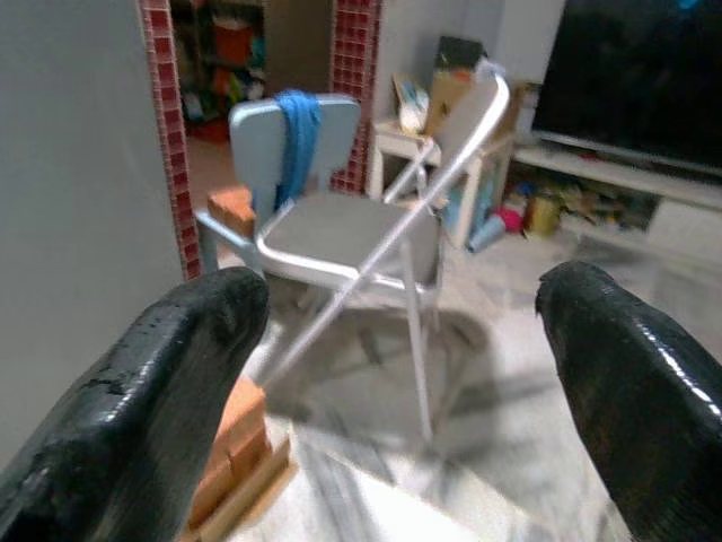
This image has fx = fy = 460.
I need the actual distance from the surface at (306,165) to the surface at (251,276), not the on-screen one.
1.023 m.
Report the depth value at the surface at (251,276).
0.097 m.
Compute the depth of the surface at (143,332) in camera coordinates.
0.067 m.
Checking: how far is the surface at (306,165) from my camera right now?
1.086 m.
The surface at (273,237) — depth?
0.943 m.
Depth of the surface at (590,313) from the viewer?
0.079 m.
Out of the surface at (278,386) and the surface at (132,374), which one is the farther away?
The surface at (278,386).
If you measured straight from the surface at (278,386) to the surface at (590,313) with a ruler, what would you get?
1.125 m.
